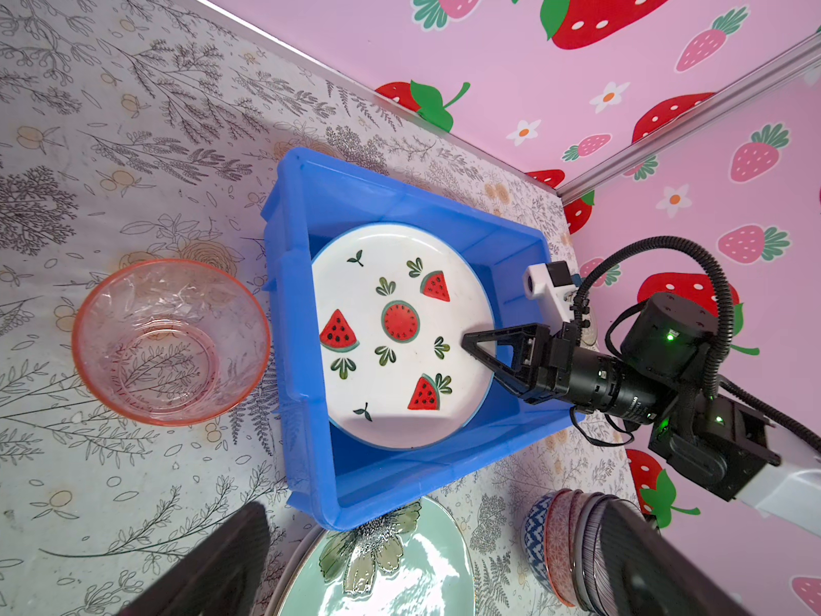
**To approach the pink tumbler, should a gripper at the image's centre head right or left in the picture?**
left

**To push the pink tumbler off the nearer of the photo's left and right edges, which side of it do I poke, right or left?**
right

